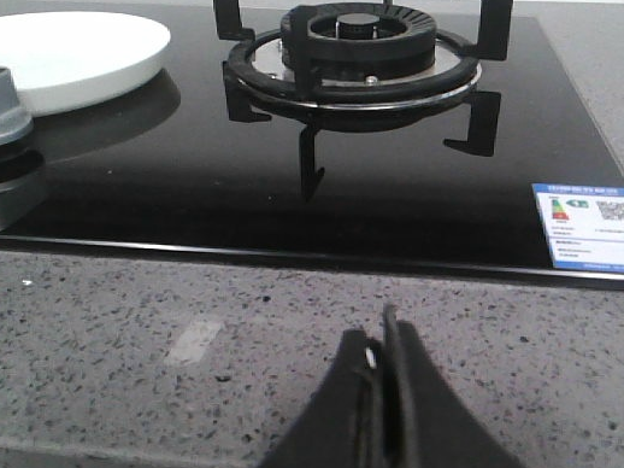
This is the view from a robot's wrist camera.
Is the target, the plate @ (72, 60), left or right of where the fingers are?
left
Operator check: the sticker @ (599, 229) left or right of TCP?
right
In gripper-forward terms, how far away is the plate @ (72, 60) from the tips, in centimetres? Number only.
33.6
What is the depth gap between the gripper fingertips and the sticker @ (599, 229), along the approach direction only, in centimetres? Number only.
13.1
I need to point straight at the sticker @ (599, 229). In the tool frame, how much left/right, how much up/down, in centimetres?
right: 9.1, down: 2.3
